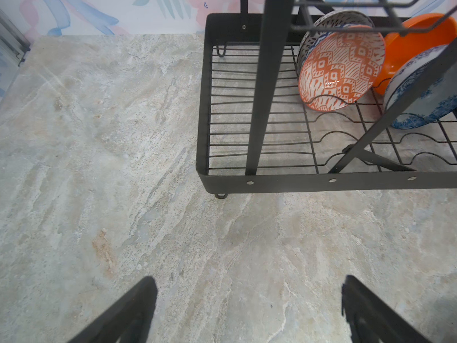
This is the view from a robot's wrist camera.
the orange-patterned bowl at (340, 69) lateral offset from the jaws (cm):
15 to the right
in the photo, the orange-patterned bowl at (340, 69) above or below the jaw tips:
above
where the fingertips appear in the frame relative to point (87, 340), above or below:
above
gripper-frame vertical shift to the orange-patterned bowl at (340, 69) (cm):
9 up
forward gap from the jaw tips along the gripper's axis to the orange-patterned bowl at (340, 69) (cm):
29
